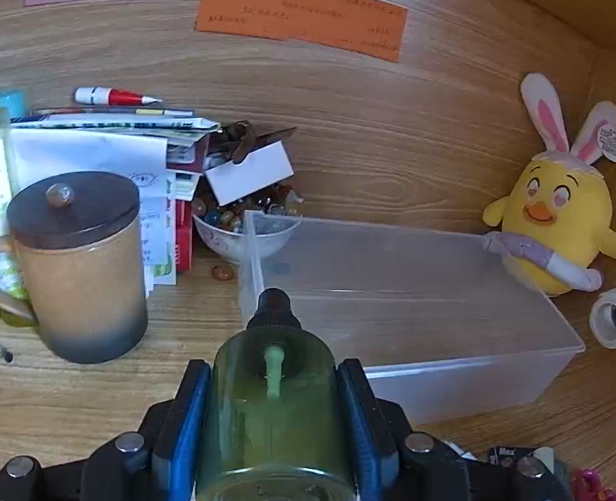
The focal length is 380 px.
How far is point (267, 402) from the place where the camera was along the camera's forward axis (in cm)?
8.6

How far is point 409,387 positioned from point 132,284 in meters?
0.187

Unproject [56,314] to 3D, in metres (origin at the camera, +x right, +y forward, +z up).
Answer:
(-0.159, 0.200, -0.039)

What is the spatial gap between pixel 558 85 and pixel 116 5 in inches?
21.51

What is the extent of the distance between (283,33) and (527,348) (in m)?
0.377

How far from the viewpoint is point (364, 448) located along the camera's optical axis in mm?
74

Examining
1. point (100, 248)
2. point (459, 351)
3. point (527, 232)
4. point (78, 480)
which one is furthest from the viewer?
point (527, 232)

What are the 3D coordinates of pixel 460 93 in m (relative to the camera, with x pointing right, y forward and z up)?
(0.185, 0.403, 0.189)

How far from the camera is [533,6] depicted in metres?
0.346

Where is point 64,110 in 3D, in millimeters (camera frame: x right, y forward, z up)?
(-232, 295, 141)

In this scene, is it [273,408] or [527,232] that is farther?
[527,232]

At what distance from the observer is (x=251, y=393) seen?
0.289 ft

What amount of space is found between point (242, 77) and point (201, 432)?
34.4 centimetres

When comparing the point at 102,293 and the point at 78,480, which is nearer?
the point at 78,480

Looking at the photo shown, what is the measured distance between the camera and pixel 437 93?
399 mm

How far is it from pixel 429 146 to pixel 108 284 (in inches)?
15.03

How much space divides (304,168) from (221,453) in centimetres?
36.7

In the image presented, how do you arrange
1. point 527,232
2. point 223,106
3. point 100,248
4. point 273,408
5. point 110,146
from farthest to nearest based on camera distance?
point 527,232, point 223,106, point 110,146, point 100,248, point 273,408

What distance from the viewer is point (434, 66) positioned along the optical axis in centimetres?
37.9

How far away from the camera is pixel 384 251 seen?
0.346 metres

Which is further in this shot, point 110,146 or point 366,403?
point 110,146

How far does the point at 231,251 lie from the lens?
33.5 cm

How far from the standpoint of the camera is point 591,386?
0.306 m
